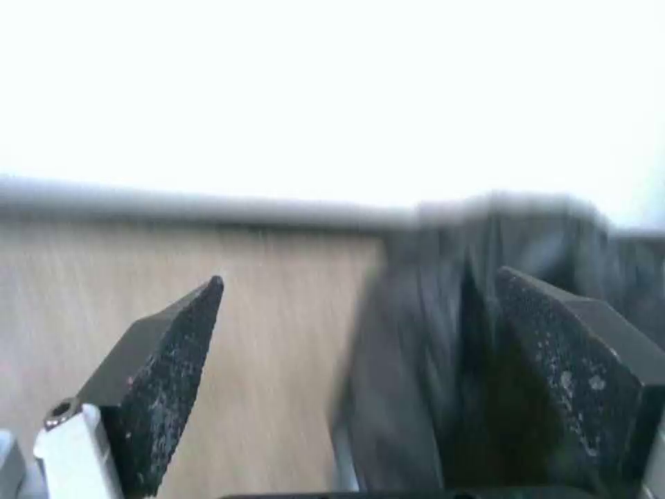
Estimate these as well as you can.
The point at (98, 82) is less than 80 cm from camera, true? yep
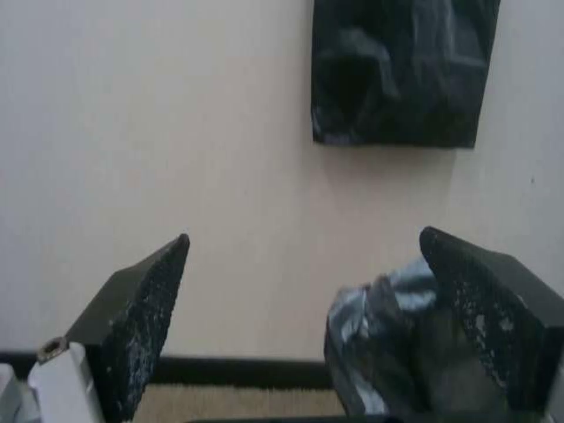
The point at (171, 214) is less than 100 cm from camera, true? yep
